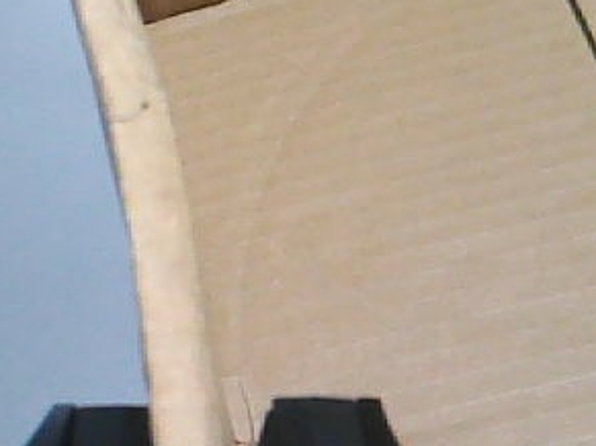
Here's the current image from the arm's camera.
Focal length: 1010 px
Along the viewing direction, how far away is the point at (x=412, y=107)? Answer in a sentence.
In camera coordinates, the point at (x=412, y=107) has a depth of 12.7 in.

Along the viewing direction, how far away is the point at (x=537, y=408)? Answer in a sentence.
In camera coordinates, the point at (x=537, y=408) has a depth of 11.5 in.

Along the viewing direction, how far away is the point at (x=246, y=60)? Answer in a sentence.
In camera coordinates, the point at (x=246, y=60) has a depth of 12.7 in.

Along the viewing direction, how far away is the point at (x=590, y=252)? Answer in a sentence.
In camera coordinates, the point at (x=590, y=252) has a depth of 12.2 in.

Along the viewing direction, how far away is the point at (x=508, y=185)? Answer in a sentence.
In camera coordinates, the point at (x=508, y=185) has a depth of 12.4 in.

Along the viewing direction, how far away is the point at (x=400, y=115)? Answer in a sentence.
In camera coordinates, the point at (x=400, y=115) has a depth of 12.7 in.

